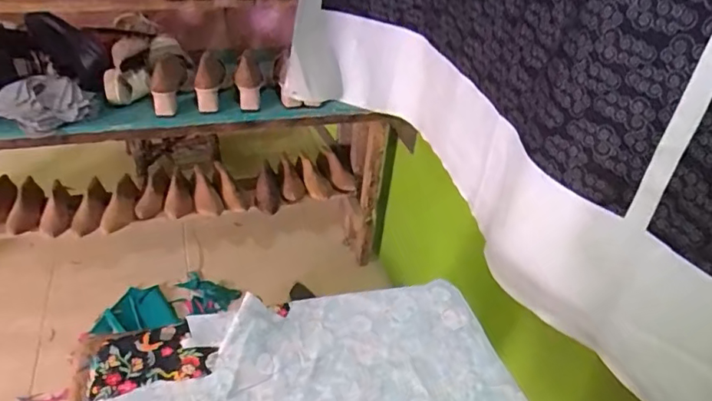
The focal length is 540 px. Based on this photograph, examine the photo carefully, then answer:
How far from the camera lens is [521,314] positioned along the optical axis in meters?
1.037

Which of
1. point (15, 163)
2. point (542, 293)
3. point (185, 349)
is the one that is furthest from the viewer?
point (15, 163)

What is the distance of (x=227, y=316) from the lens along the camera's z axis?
0.672 meters

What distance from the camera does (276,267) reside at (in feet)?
5.793

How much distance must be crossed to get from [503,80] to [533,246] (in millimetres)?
293

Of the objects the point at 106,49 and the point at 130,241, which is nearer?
the point at 106,49

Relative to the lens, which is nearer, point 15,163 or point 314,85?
point 314,85

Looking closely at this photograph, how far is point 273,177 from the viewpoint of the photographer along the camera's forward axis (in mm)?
1558

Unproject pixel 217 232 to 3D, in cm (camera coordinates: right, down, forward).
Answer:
(-42.1, 9.7, 163.6)

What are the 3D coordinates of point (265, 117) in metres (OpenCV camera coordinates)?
(-0.224, -0.205, 1.329)

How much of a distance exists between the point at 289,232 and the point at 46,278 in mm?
737

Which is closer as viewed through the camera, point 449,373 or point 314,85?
point 449,373

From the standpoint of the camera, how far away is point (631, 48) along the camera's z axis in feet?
2.099

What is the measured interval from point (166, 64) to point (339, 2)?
1.437 ft

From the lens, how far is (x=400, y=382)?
64.0cm

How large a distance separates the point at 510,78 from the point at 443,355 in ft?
1.603

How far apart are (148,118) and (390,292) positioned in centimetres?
80.6

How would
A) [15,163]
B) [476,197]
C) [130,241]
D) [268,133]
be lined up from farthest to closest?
[268,133] → [15,163] → [130,241] → [476,197]

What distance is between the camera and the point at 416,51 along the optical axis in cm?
128.8

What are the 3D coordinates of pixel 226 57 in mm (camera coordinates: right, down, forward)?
(-337, -371, 1404)

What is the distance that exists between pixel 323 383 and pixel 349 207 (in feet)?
3.611

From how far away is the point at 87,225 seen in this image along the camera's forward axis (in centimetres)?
147.3

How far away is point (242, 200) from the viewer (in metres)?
1.580
